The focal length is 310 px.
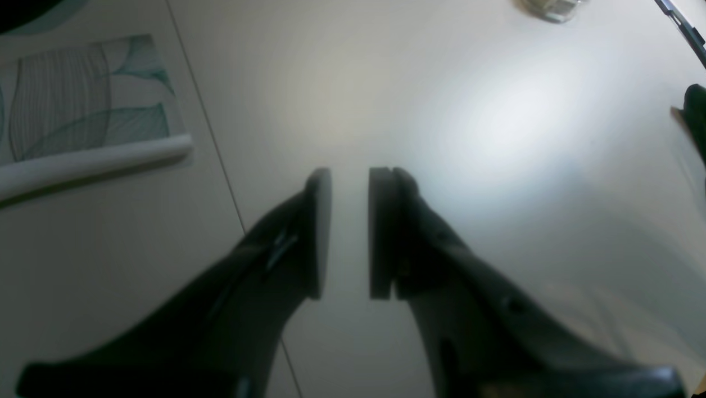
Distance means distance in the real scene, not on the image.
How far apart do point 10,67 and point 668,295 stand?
559 millimetres

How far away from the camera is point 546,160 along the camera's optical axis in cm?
30.0

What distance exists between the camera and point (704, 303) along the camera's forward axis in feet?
0.92

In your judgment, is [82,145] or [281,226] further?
[82,145]

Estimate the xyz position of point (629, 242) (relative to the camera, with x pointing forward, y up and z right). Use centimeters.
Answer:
(28.7, -4.2, 26.7)

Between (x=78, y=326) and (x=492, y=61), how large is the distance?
1.347ft

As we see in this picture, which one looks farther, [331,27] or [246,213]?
[331,27]

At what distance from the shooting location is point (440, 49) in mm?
319

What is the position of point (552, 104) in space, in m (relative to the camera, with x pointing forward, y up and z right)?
(0.334, 0.105, 0.221)

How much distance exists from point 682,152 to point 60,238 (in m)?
0.61

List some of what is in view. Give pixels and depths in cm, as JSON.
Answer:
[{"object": "patterned sheet", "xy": [78, 104], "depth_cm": 20.8}]

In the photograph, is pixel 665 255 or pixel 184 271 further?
pixel 665 255

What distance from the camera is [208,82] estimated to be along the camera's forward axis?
23.9 cm

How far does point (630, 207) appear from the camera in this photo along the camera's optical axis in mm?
304

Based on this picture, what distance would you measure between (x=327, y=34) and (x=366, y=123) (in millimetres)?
99

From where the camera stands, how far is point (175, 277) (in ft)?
0.61

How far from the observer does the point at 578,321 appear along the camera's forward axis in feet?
0.79

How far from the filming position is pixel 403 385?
0.637ft
